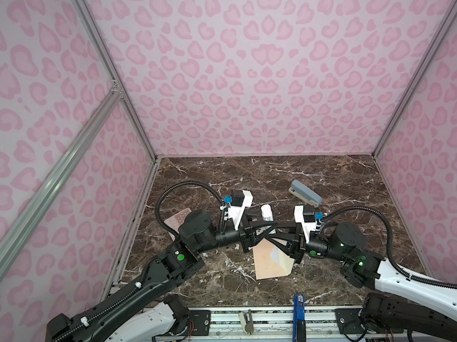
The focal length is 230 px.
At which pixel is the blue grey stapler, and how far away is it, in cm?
(297, 188), 103.2 cm
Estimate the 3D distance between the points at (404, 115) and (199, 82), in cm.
91.5
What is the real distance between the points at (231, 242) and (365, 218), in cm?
68.2
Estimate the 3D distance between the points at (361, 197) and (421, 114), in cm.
41.6
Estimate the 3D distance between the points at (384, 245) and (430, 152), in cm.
40.7
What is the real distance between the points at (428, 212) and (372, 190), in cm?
22.4
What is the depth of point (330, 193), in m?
1.079
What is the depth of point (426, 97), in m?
0.916
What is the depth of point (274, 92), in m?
1.000
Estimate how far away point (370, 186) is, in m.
1.099
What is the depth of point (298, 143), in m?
1.218
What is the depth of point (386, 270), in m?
0.527
